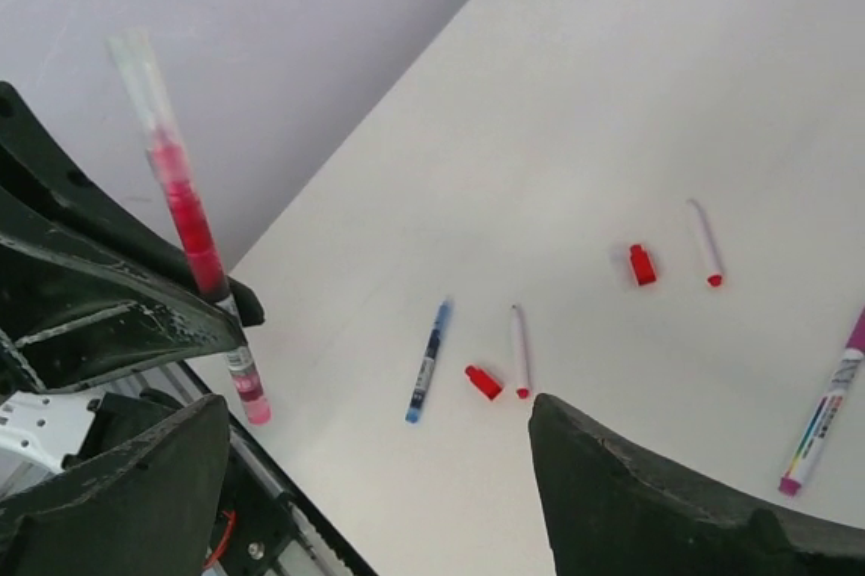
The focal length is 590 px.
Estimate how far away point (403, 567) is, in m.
0.43
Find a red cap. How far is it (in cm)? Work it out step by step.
Location: (480, 377)
Edge pixels: (468, 365), (496, 393)
Size in pixels = √((496 - 468)² + (393 - 365)²) = 40 px
Real size ≈ 3.3 cm
Distance = focal length · real size / size in pixels = 590 · 3.3 / 40 = 48.7 cm
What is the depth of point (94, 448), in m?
0.44
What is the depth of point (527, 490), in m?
0.42
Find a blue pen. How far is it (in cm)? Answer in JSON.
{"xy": [427, 369], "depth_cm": 50.7}
